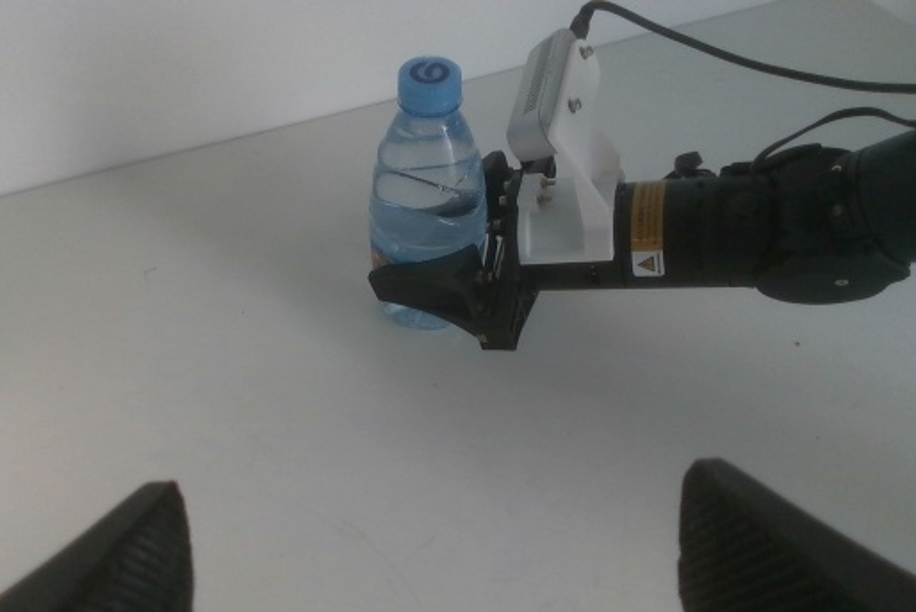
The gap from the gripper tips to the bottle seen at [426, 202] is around 30.4 cm.
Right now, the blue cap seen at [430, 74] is 30.4 cm from the gripper tips.
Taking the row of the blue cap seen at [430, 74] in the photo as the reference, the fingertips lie below it.
